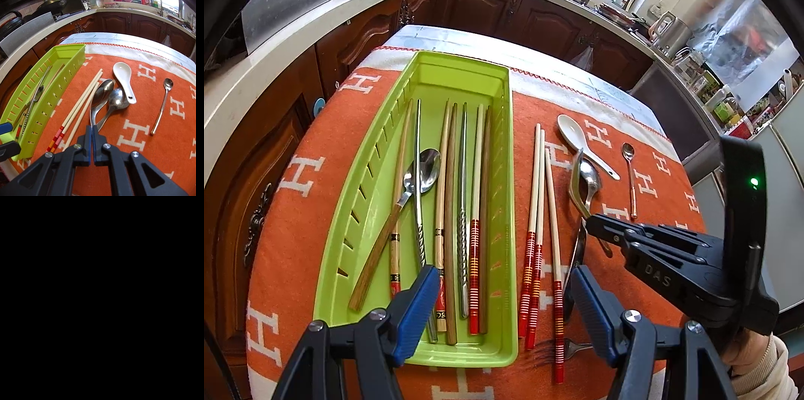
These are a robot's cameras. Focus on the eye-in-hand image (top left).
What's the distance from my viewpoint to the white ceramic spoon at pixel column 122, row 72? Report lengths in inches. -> around 7.5 inches
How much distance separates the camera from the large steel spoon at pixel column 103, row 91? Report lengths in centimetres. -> around 15.2 centimetres
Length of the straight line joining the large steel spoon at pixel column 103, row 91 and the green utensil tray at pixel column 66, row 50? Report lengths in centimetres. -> around 18.8 centimetres
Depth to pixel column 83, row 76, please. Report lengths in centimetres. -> around 20.8 centimetres
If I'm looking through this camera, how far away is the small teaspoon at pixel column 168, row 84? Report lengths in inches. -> around 6.5 inches
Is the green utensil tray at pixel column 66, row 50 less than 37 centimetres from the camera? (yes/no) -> yes
